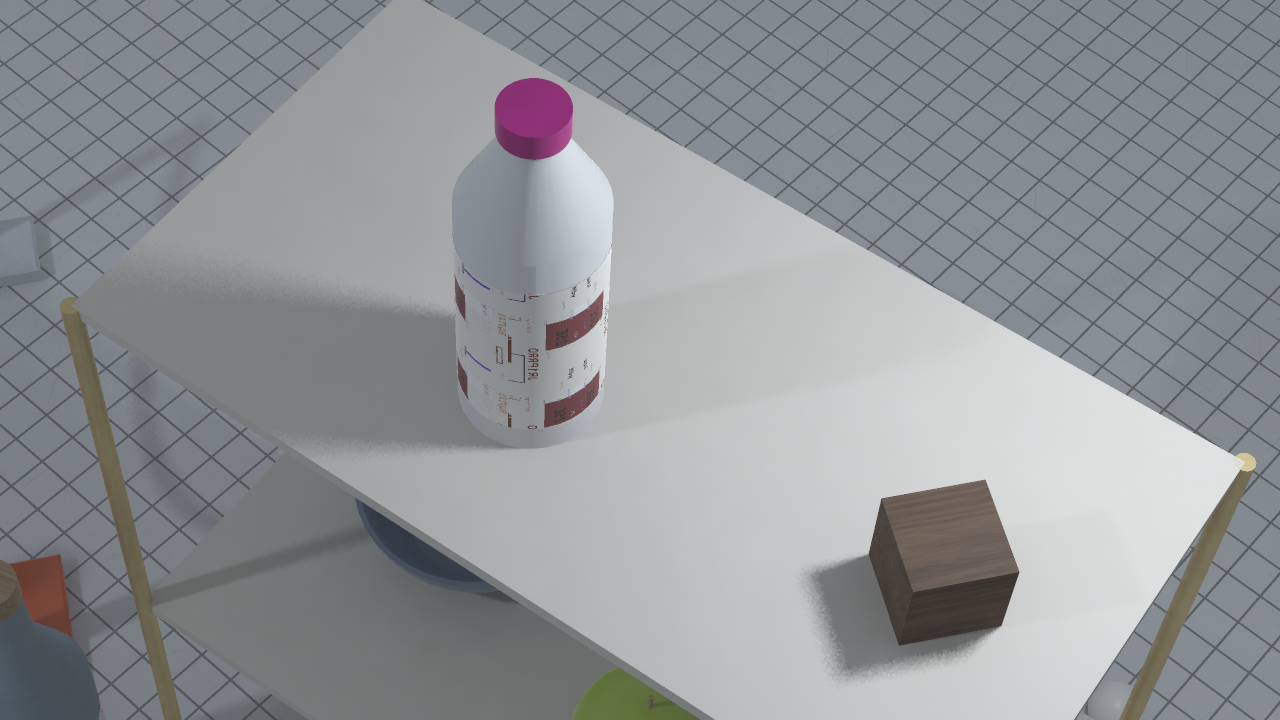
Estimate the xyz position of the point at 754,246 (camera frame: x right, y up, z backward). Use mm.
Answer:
(53, 53, -1149)

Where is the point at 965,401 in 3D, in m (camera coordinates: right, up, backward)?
(0.145, -0.019, -1.104)

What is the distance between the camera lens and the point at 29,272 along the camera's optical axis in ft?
5.85

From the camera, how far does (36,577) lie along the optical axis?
163.9cm

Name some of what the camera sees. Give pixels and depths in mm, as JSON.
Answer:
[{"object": "cube", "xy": [942, 562], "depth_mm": 1003}]

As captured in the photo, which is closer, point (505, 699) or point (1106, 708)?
point (505, 699)

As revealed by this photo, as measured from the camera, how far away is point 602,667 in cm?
132.3

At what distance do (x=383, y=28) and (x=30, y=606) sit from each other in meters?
0.59

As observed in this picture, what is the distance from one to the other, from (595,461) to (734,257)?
0.427ft

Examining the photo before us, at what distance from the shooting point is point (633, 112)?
1912 millimetres

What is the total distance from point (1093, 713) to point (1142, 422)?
1.797 feet

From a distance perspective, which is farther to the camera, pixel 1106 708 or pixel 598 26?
pixel 598 26

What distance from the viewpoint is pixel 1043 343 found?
5.911ft

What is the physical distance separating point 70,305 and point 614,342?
0.24 meters

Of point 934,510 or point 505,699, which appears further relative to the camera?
point 505,699

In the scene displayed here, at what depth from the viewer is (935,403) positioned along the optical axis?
1102mm

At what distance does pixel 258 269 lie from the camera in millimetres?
1129

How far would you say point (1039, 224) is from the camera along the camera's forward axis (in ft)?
6.12
